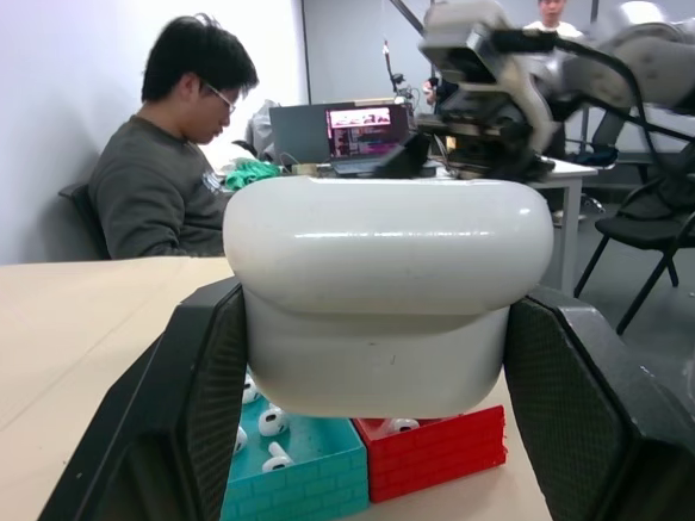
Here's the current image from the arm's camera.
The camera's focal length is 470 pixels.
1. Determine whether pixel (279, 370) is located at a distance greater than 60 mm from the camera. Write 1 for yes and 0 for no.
1
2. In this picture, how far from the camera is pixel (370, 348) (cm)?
Approximately 8.7 cm.
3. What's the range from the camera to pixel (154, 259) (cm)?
I'd estimate 74.4 cm.
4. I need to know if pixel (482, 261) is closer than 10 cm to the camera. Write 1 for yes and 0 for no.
1
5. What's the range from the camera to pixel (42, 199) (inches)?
35.7 in.
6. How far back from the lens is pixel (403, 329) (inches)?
About 3.4 in from the camera.
